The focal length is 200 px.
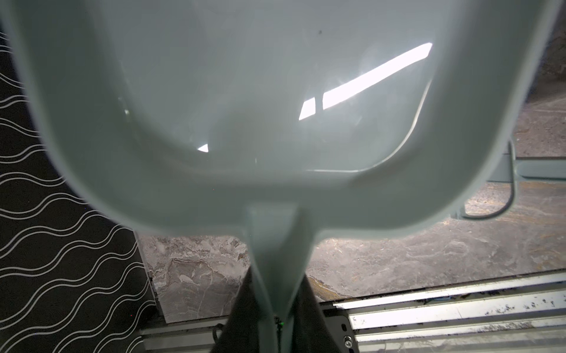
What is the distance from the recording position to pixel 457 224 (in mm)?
246

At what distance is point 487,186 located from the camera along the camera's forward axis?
9.24 inches

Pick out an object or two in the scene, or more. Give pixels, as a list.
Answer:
- pale blue dustpan [245, 91]

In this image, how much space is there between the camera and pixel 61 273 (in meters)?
0.316

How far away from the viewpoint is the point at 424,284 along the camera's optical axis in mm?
262

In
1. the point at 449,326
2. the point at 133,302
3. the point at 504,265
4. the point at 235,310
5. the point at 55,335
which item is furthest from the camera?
the point at 133,302

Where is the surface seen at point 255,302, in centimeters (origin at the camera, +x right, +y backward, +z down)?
(-0.9, -7.4, 4.8)

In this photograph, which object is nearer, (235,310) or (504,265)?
(235,310)

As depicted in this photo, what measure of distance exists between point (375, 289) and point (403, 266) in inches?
1.95

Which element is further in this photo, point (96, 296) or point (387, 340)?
point (96, 296)

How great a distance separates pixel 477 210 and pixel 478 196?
0.63 inches

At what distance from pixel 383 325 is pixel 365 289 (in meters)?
0.050

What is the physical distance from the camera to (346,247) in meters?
0.282

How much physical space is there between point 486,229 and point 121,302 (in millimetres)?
596

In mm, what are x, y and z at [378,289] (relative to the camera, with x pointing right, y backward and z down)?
(140, -277, 161)

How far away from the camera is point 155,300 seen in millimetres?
431

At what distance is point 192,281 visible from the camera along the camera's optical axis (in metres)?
0.356

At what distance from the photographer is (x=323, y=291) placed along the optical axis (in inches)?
11.68
